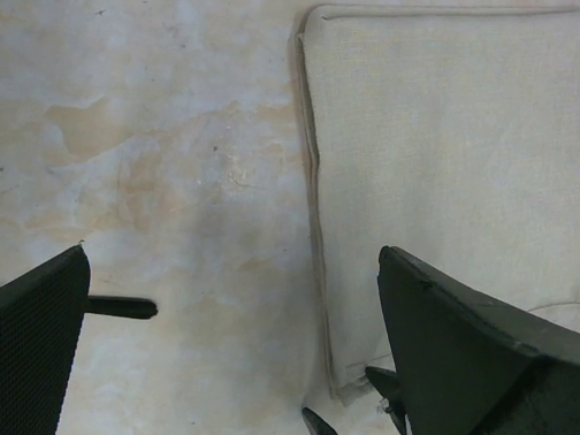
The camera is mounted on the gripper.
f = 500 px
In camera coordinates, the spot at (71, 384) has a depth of 26.1 cm.
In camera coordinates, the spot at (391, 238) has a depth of 34.8 cm.
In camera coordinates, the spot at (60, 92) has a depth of 22.9 cm.
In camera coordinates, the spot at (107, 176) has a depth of 24.8 cm.
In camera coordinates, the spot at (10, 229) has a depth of 23.0 cm.
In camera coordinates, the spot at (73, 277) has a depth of 12.9 cm.
